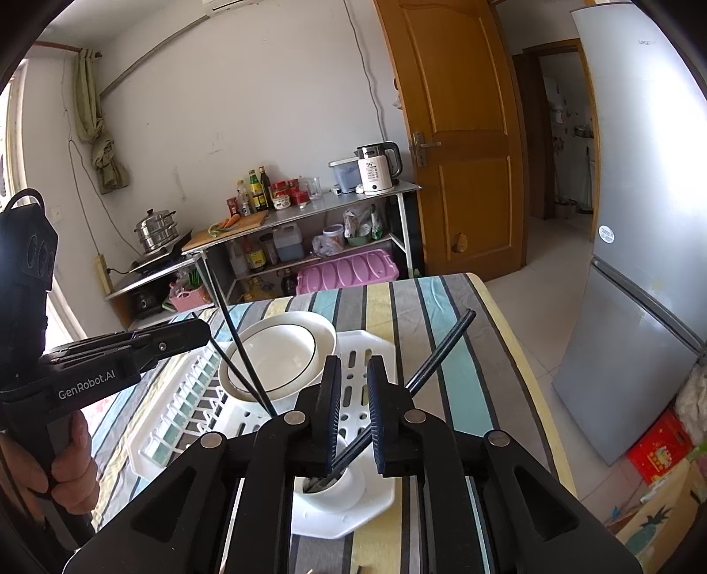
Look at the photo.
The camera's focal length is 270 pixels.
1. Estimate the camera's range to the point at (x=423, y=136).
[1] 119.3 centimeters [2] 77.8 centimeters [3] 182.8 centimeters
[1] 119.3 centimeters
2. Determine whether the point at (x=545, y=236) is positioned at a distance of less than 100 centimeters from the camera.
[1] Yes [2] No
[2] No
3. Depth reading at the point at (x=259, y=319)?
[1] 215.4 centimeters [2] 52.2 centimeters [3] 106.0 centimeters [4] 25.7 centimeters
[2] 52.2 centimeters
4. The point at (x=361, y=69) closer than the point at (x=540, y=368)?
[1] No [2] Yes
[1] No
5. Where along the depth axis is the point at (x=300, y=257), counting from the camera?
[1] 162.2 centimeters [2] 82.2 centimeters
[1] 162.2 centimeters
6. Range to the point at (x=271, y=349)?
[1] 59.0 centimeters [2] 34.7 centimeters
[2] 34.7 centimeters
